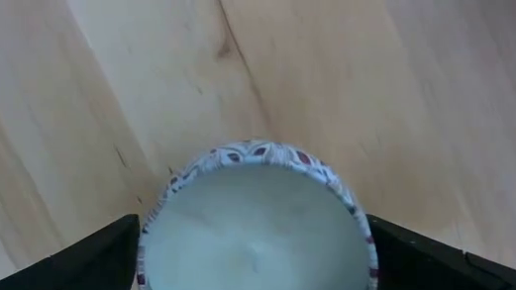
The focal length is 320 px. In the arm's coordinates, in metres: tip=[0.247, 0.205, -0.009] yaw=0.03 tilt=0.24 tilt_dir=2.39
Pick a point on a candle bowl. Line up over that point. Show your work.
Candle bowl: pixel (257, 262)
Where the gripper would land: (256, 230)
Error right in the picture ≈ 0.003 m
Error up in the picture ≈ 0.001 m
Picture right, in the arm's axes = (cos(yaw), sin(yaw)) = (cos(0.03), sin(0.03)) = (1.000, 0.030)
Picture up, in the arm's axes = (-sin(yaw), cos(yaw)) = (-0.030, 1.000)
Move = error right × picture right + error up × picture up = 0.003 × (1.000, 0.030) + 0.001 × (-0.030, 1.000) = (0.003, 0.001) m
Goal = tip + move = (0.247, 0.205) + (0.003, 0.001) = (0.250, 0.206) m
Length of the move = √(0.003² + 0.001²) = 0.003 m
Lined up to begin with (within 0.02 m)? 0.003 < 0.02, so yes
